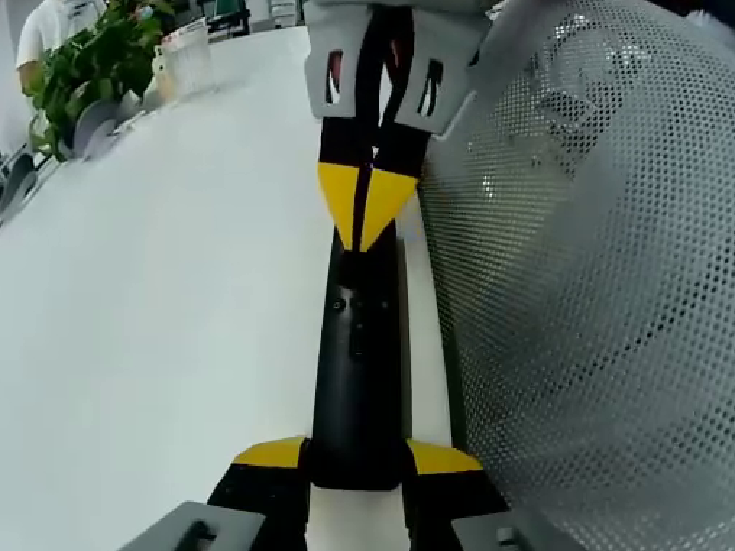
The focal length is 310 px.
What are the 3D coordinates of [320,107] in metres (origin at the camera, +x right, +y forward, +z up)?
(-0.021, 0.124, 0.077)

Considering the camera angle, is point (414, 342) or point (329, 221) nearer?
point (414, 342)

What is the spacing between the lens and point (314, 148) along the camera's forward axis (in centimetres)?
26.5

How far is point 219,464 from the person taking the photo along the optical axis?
0.361 ft

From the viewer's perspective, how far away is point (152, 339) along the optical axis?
0.15m

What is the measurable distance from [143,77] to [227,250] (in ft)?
1.77

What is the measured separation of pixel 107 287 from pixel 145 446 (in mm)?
129

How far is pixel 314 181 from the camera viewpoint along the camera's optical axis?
0.23 m

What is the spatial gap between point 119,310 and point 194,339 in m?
0.07

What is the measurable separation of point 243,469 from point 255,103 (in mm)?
426

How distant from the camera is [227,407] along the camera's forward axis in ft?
0.42

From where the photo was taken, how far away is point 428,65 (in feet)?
0.35

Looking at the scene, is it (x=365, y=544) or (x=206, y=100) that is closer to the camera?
(x=365, y=544)

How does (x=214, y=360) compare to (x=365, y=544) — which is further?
(x=214, y=360)

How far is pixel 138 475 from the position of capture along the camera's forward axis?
98 mm

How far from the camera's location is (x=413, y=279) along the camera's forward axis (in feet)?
0.58

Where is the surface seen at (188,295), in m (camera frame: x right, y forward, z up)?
(-0.111, 0.166, -0.011)
